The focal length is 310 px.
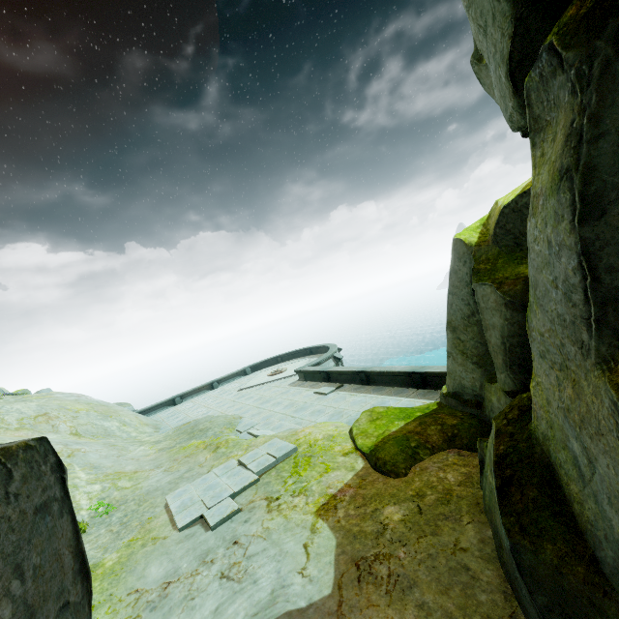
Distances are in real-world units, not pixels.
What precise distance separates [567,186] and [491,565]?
5.41 metres

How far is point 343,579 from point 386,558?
815mm

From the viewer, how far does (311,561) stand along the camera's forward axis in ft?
19.3

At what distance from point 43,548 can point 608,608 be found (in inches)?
188

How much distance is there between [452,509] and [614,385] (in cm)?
454

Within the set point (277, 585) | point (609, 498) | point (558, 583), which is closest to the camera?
point (609, 498)

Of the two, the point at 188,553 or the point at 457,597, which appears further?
the point at 188,553

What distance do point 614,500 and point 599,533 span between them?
61 centimetres

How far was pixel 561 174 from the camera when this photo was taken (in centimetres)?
317

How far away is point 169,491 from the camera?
34.7ft

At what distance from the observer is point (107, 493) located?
11438 mm

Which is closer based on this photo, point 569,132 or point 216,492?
point 569,132

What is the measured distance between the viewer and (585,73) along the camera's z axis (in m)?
2.89

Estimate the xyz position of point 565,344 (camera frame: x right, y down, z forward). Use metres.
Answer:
(3.00, 0.41, 3.63)

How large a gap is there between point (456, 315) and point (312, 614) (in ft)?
26.3

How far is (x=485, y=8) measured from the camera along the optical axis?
502cm

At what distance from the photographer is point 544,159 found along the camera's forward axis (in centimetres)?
380

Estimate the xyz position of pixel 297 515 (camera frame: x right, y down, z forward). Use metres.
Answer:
(-0.29, 4.87, 7.34)

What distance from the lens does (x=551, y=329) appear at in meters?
3.89

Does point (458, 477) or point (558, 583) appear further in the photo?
point (458, 477)

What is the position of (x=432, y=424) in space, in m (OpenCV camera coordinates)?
(3.58, 3.32, 8.98)

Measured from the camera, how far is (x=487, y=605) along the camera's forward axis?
4.21 metres

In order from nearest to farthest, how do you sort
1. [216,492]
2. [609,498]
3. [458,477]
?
[609,498]
[458,477]
[216,492]
